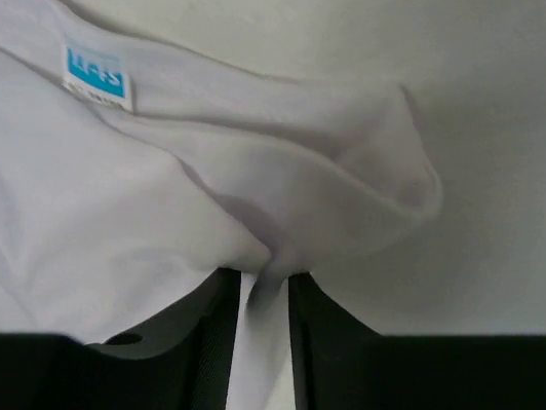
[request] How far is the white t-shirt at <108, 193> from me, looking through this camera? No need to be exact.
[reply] 149 millimeters
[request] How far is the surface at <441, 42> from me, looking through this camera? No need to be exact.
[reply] 91 millimeters
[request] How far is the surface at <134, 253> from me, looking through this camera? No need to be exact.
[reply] 160 millimeters
